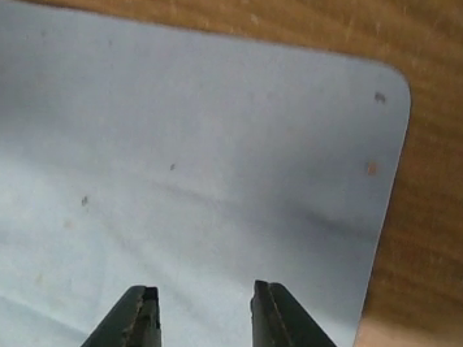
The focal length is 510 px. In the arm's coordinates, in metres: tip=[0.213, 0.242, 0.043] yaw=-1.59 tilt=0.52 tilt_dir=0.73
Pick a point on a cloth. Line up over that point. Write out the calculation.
Cloth: pixel (116, 155)
Where the gripper would land: (255, 260)
Error right in the image ≈ -0.038 m
Error up in the image ≈ 0.024 m
Image right, in the arm's axes = (cos(yaw), sin(yaw)) = (cos(-1.59), sin(-1.59)) = (-0.019, -1.000)
Image up, in the arm's axes = (-sin(yaw), cos(yaw)) = (1.000, -0.019)
Move = error right × image right + error up × image up = -0.038 × (-0.019, -1.000) + 0.024 × (1.000, -0.019) = (0.025, 0.038) m
Target = tip + move = (0.213, 0.242) + (0.025, 0.038) = (0.238, 0.280) m
Length of the move = √(0.025² + 0.038²) = 0.045 m
Already lined up (within 0.02 m)? 0.045 ≥ 0.02, so no
